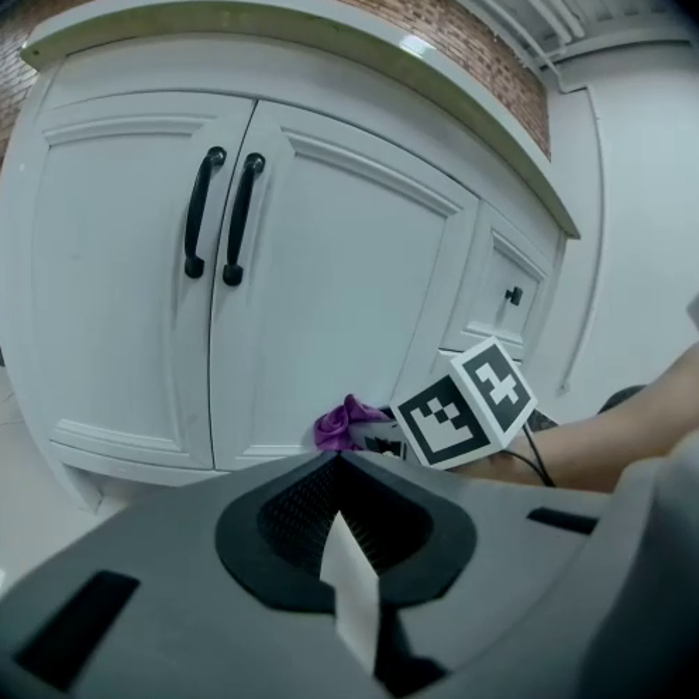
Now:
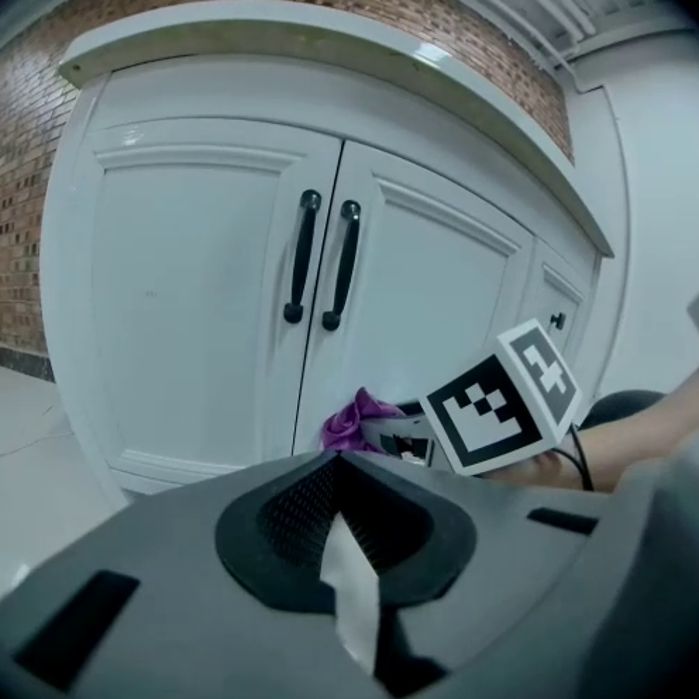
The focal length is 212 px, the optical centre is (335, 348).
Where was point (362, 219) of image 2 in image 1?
[267, 171]
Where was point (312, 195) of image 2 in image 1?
[217, 151]
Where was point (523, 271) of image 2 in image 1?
[467, 236]
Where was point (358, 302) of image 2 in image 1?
[263, 256]
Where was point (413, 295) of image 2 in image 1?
[328, 251]
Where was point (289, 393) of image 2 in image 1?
[197, 355]
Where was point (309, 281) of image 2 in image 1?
[210, 235]
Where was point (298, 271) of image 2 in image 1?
[193, 223]
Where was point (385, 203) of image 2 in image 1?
[294, 156]
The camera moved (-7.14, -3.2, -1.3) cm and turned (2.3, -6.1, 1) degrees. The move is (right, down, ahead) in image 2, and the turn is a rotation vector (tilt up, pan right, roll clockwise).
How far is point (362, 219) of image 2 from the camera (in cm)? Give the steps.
Match in image 1: (267, 171)
Lens distortion: too large to triangulate
Estimated depth ≈ 18.0 cm
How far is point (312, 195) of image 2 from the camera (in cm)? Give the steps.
Match in image 1: (217, 151)
Lens distortion: too large to triangulate
Estimated depth ≈ 16.2 cm
